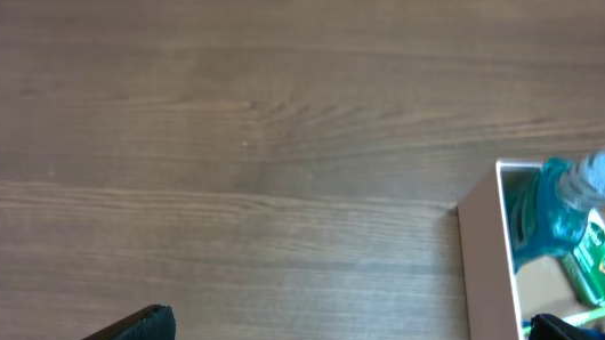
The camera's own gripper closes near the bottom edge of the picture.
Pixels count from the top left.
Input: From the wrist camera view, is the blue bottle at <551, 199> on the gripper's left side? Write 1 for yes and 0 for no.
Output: 0
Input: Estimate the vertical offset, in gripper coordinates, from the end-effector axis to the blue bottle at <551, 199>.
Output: You'd move 0.048 m down.
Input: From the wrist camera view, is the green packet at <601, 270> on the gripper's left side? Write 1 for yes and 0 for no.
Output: 0
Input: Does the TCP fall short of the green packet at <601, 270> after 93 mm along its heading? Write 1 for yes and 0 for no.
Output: 1
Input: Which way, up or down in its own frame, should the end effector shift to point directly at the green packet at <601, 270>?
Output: The gripper should go down.
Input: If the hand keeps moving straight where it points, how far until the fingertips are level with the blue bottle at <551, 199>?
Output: Close to 0.171 m.
